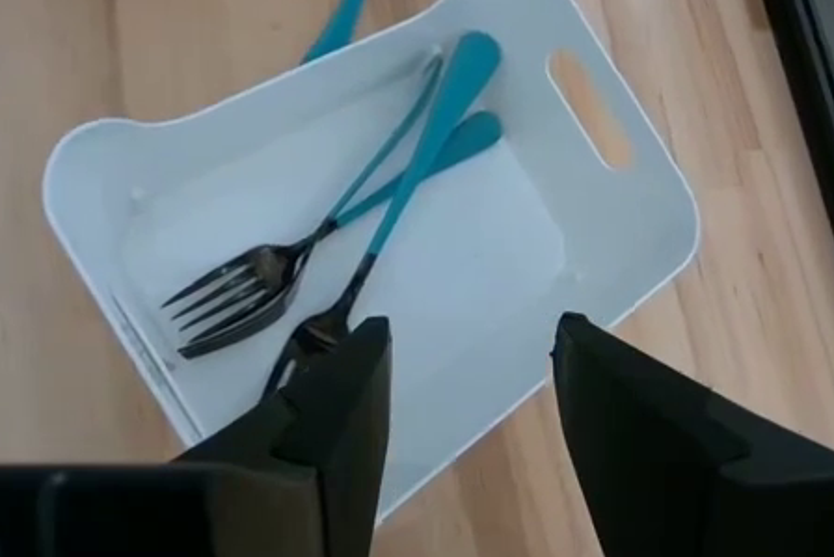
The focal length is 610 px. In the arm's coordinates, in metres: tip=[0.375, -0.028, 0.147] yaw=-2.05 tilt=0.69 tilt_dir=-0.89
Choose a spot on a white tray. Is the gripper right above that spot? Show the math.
White tray: at (632, 250)
Spot straight below the gripper: (329, 371)
Offset right in the picture ~ 0.117 m
Offset up in the picture ~ 0.050 m
Picture right, in the arm's axes = (cos(yaw), sin(yaw)) = (cos(-2.05), sin(-2.05)) = (-0.461, -0.887)
Picture up, in the arm's axes = (-sin(yaw), cos(yaw)) = (0.887, -0.461)
Move = offset right * picture right + offset up * picture up = 0.117 * (-0.461, -0.887) + 0.050 * (0.887, -0.461) = (-0.010, -0.127) m
New position = tip + move = (0.375, -0.028) + (-0.010, -0.127) = (0.365, -0.155) m
Distance to move = sqrt((-0.010)**2 + (-0.127)**2) = 0.127 m
Lined up (within 0.02 m)? 0.127 >= 0.02, so no
